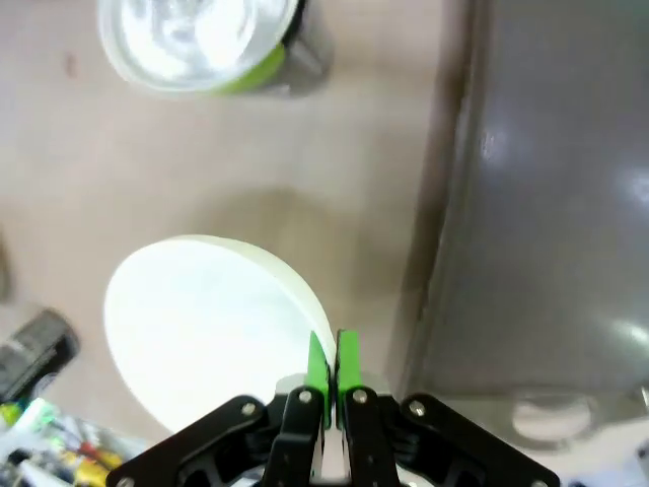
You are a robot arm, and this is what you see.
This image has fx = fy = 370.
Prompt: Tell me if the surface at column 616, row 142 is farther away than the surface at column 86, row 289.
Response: No.

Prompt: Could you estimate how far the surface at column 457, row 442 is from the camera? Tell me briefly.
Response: Maybe 0.082m.

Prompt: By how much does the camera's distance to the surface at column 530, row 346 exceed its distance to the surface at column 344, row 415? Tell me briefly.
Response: 0.131m behind.

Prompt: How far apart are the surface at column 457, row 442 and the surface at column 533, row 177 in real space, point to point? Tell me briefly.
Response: They're about 0.154m apart.

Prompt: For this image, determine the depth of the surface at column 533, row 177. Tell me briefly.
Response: About 0.179m from the camera.

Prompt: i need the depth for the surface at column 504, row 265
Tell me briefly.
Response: Estimated at 0.202m.

